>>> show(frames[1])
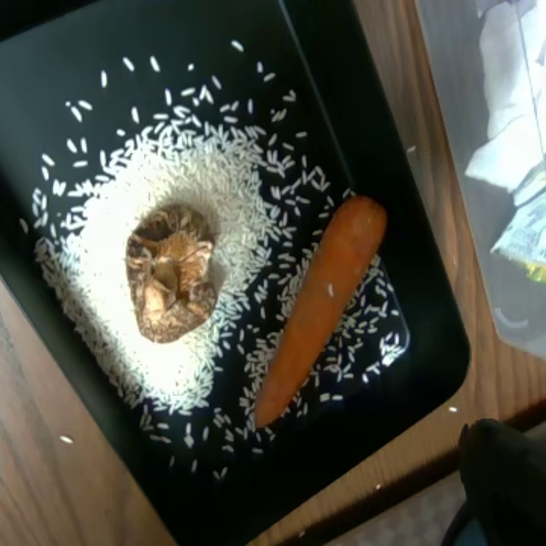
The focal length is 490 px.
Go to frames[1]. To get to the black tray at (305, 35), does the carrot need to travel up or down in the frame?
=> up
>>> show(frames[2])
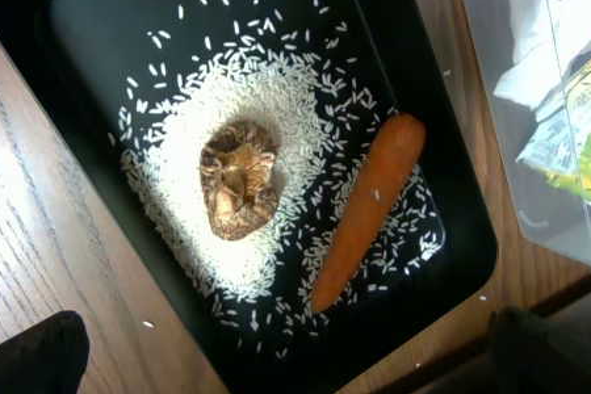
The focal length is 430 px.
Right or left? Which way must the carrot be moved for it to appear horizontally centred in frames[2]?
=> left
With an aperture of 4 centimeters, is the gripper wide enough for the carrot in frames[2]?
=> Yes.
